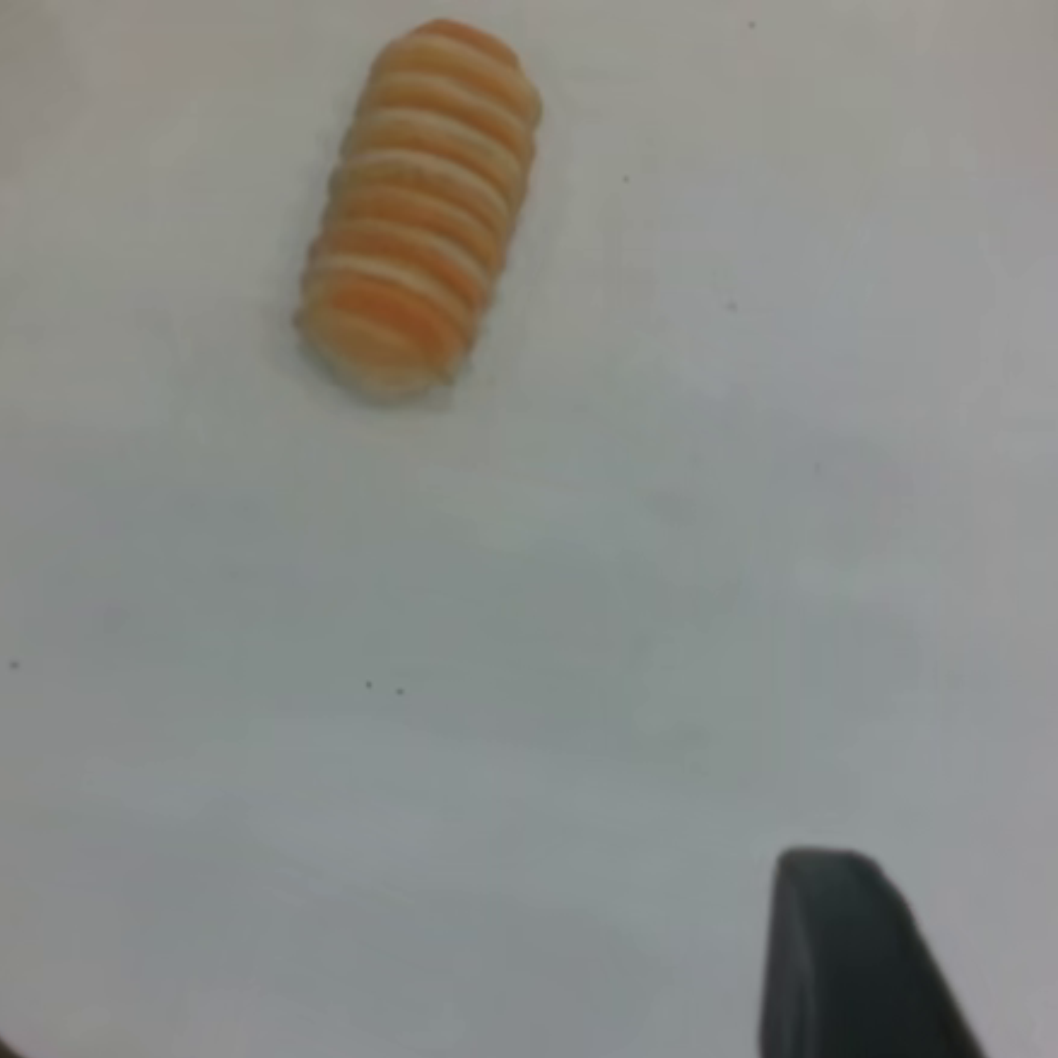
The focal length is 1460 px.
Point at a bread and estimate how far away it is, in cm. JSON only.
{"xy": [413, 206], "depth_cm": 48.1}
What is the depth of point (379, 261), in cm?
47.6
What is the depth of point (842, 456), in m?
0.50
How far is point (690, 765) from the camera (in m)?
0.45
